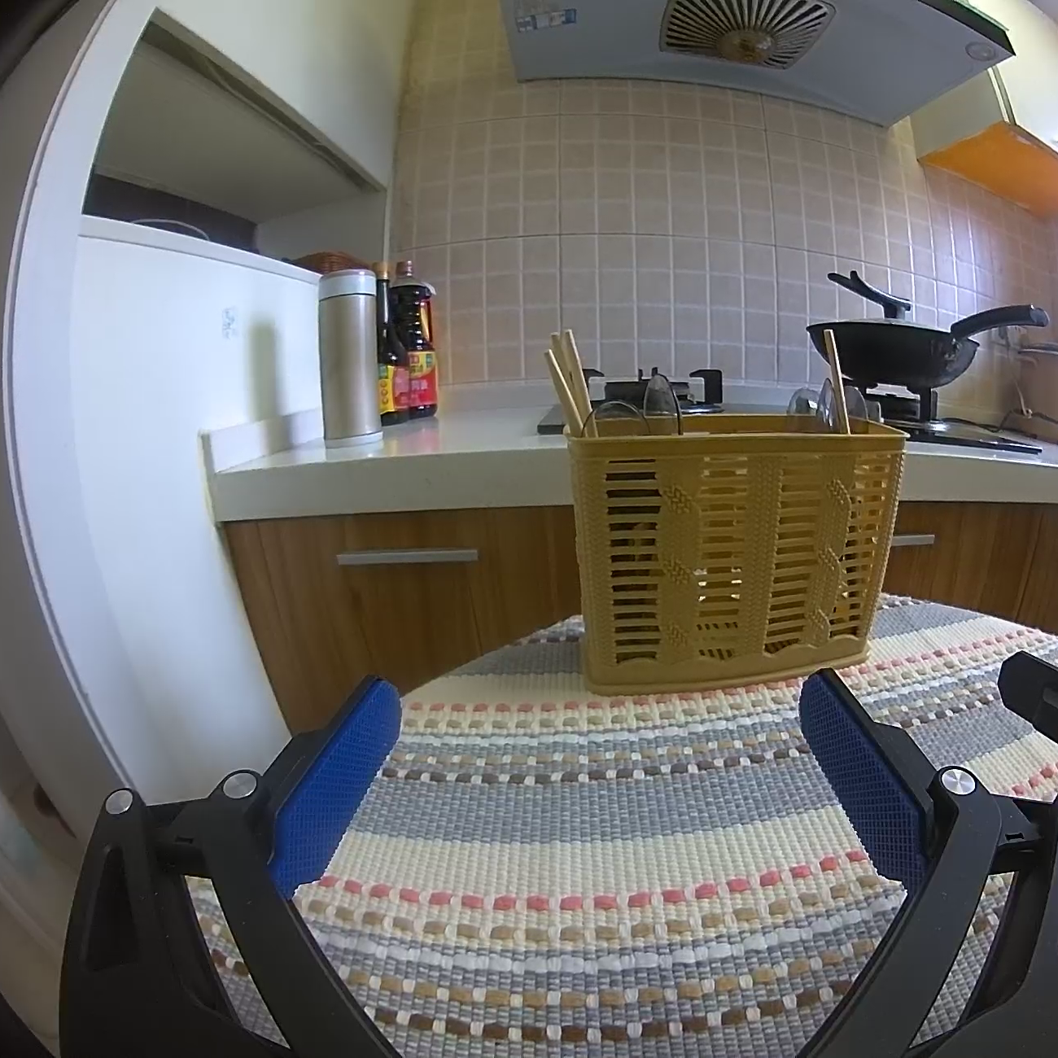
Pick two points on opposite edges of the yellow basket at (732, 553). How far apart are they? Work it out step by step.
Real size ~ 16.0 cm
Opposite edges: (735, 415), (748, 682)
Size in pixels = sqrt((748 - 735)**2 + (682 - 415)**2) = 267 px
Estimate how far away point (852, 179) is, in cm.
81.6
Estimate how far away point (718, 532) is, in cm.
24.4
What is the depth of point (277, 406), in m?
0.525
